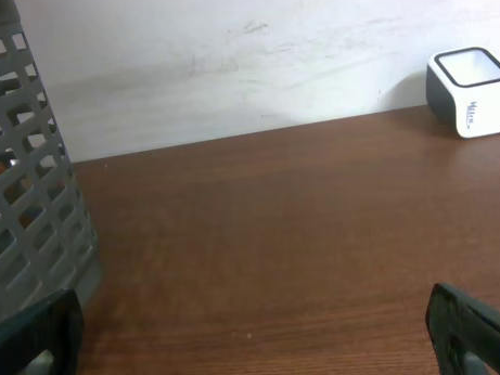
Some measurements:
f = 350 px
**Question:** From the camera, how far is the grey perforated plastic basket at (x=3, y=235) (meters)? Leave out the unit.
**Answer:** 0.259

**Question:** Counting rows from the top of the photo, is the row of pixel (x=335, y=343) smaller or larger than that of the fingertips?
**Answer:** larger

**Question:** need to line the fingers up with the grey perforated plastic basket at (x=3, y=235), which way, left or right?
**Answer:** left

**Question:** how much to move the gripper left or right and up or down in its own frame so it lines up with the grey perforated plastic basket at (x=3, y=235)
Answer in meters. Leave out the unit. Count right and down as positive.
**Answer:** [-0.189, 0.079]

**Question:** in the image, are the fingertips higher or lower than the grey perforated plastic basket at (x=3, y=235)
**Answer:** lower

